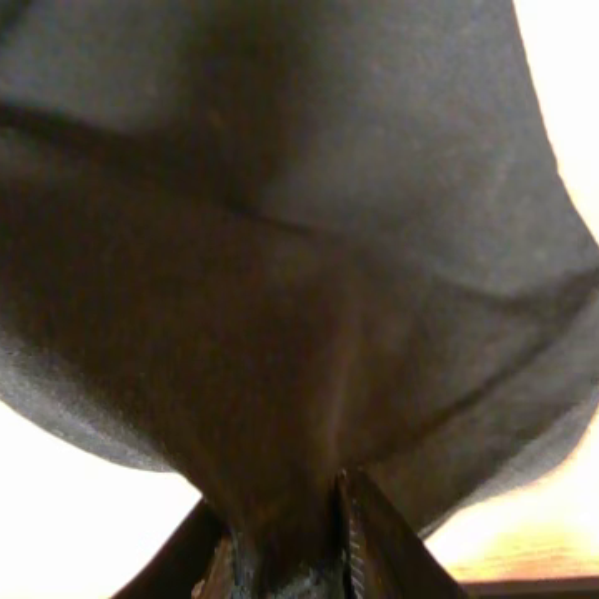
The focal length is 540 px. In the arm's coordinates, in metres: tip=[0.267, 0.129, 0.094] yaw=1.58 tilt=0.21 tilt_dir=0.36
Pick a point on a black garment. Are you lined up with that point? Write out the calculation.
Black garment: pixel (203, 208)
Spot straight below the gripper: (271, 217)
Offset right in the image ≈ -0.022 m
Offset up in the image ≈ 0.004 m
Image right, in the arm's axes = (cos(yaw), sin(yaw)) = (cos(1.58), sin(1.58)) = (-0.009, 1.000)
Image up, in the arm's axes = (-sin(yaw), cos(yaw)) = (-1.000, -0.009)
Move = offset right · image right + offset up · image up = -0.022 · (-0.009, 1.000) + 0.004 · (-1.000, -0.009) = (-0.004, -0.022) m
New position = tip + move = (0.267, 0.129) + (-0.004, -0.022) = (0.263, 0.107) m
Length of the move = √((-0.004)² + (-0.022)²) = 0.022 m
Lined up (within 0.02 m)? 0.022 ≥ 0.02, so no
